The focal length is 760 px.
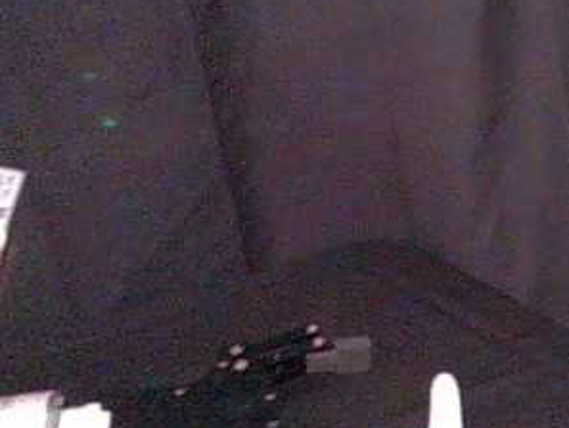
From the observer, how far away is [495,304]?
676mm

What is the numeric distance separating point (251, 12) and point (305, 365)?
0.450 metres

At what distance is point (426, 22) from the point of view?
779mm

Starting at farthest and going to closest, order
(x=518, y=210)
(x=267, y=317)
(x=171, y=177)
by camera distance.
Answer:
1. (x=518, y=210)
2. (x=171, y=177)
3. (x=267, y=317)

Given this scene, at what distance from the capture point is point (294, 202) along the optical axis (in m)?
0.835

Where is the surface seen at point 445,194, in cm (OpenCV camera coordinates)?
(18.6, -2.2, 85.4)

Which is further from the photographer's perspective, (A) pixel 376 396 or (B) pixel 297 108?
(B) pixel 297 108

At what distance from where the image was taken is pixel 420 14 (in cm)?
77.7

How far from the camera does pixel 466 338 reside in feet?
2.055

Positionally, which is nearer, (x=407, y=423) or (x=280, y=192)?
(x=407, y=423)

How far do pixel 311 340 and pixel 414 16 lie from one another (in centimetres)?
47.8

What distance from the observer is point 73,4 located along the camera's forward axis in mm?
706

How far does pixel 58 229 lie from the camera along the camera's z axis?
0.769m

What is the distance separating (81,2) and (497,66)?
16.75 inches

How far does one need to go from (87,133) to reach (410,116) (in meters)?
0.335

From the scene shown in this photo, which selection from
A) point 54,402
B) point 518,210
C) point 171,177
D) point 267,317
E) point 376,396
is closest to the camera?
point 54,402

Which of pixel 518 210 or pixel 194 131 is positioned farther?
pixel 518 210

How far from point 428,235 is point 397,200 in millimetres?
58

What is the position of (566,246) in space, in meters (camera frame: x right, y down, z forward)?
(0.331, 0.039, 0.855)

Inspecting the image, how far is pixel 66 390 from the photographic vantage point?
2.307 ft

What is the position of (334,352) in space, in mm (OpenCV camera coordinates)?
(27, 73, 403)

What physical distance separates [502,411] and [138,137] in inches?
17.11

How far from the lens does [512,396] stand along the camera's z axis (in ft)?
1.768
